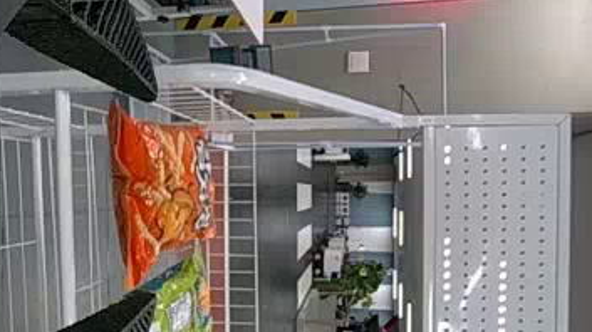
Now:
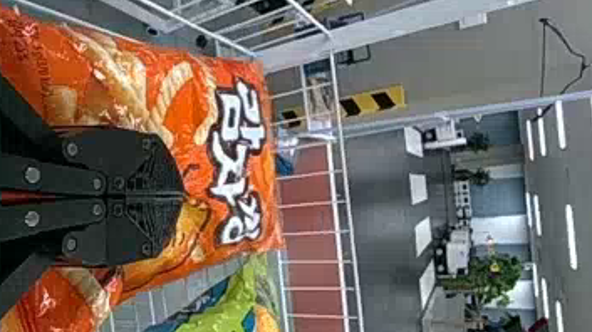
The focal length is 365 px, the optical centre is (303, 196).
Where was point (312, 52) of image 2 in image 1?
[242, 129]
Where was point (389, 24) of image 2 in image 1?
[288, 124]
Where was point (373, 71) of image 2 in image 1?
hidden
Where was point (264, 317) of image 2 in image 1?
[203, 284]
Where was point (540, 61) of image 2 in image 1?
[402, 110]
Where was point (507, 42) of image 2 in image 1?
[380, 91]
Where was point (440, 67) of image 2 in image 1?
hidden
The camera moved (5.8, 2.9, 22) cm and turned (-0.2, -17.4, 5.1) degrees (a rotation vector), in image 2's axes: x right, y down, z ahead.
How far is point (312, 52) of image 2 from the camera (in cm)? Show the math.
Same point in image 1: (242, 129)
Lens distortion: small
Without the rotation = (242, 129) rotated by (0.2, 17.4, -5.1) degrees = (348, 129)
Parallax in y = 129 − 52 = 77 px
Pixels from centre = 129 − 196 = -67 px
Depth = (focal length × move down − pixels from centre × move ahead) / parallax = (365 × 2.9 − (-67) × 22) / 77 = (1058.5 − (-1474)) / 77 = 2532.5 / 77 = 32.9 cm
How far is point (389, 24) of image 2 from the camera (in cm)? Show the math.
Same point in image 1: (288, 124)
Lens distortion: small
Without the rotation = (288, 124) rotated by (0.2, 17.4, -5.1) degrees = (394, 117)
Parallax in y = 117 − 24 = 93 px
Pixels from centre = 117 − 196 = -79 px
Depth = (focal length × move down − pixels from centre × move ahead) / parallax = (365 × 2.9 − (-79) × 22) / 93 = (1058.5 − (-1738)) / 93 = 2796.5 / 93 = 30.1 cm
